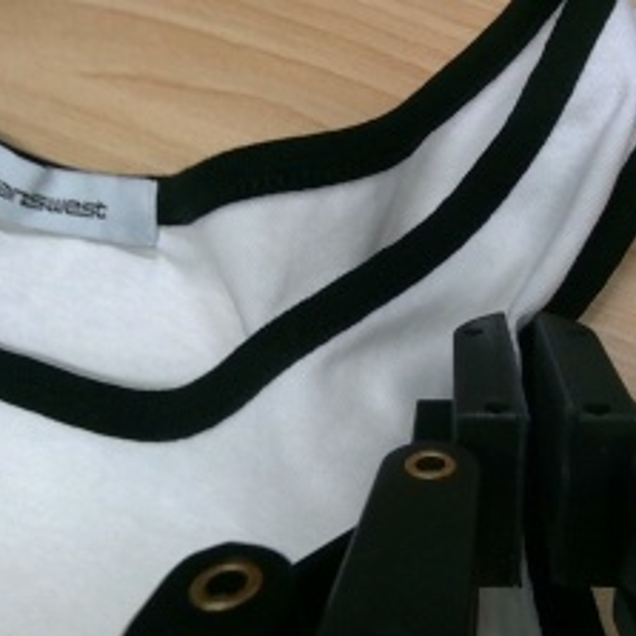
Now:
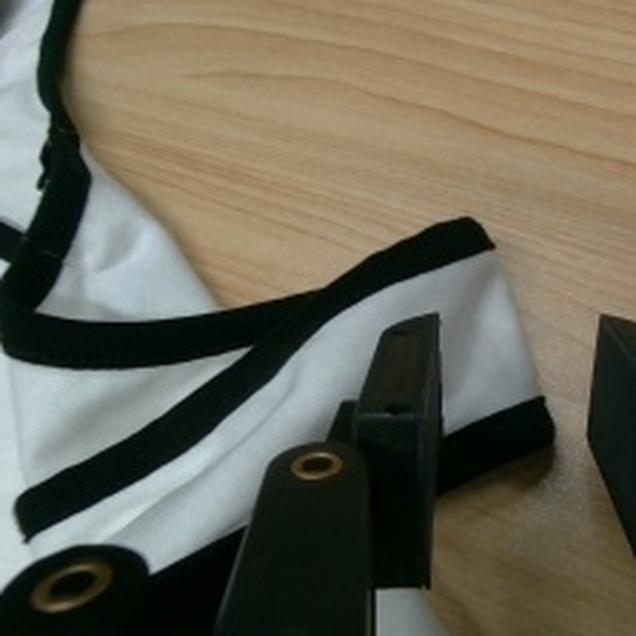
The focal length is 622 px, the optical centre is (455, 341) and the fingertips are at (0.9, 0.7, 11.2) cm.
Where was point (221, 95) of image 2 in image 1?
[127, 105]
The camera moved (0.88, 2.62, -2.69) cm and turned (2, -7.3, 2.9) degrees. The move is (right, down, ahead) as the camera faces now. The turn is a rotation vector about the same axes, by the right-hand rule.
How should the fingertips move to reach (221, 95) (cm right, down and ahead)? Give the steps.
Same point in image 1: (127, 105)
Lens distortion: small
Corrected for the turn = (127, 105) rotated by (-2, 7.3, -2.9) degrees = (216, 156)
Parallax in y = 156 - 95 = 61 px
Pixels from centre = 156 - 341 = -185 px
Depth = (focal length * move down - pixels from centre * move ahead) / parallax = (622 * 2.62 - (-185) * (-2.69)) / 61 = (1629.64 - 497.65) / 61 = 1131.99 / 61 = 18.6 cm
Right of the camera = (x - centre x) * depth / focal length = (221 - 455) * 18.6 / 622 = -7.0 cm
Down from the camera = (y - centre y) * depth / focal length = (95 - 341) * 18.6 / 622 = -7.4 cm
From the fingertips = (right, down, depth) - fingertips = (-7.0, -7.4, 18.6) - (0.9, 0.7, 11.2) = (-7.9, -8.1, 7.4) cm
Between the fingers? no
